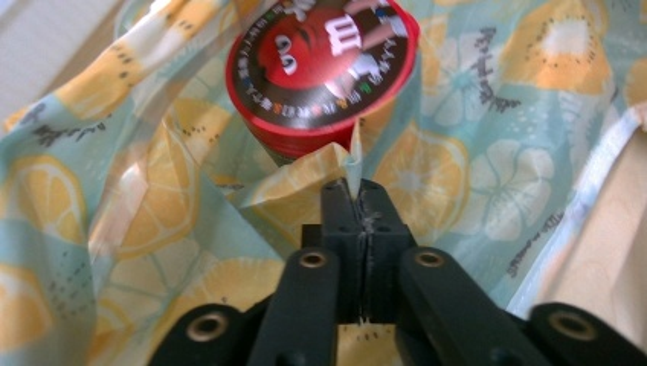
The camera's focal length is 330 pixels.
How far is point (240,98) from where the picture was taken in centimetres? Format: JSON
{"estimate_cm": 10}
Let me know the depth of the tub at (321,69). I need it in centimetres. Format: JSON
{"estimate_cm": 10}
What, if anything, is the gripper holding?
It is pinching a fold of the fruit-patterned material.
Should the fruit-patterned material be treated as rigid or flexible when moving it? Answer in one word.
Flexible
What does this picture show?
A black gripper is pinching a blue-green sheet of material with a yellow fruit print, with a round red container bearing an M&M's character lying on it.
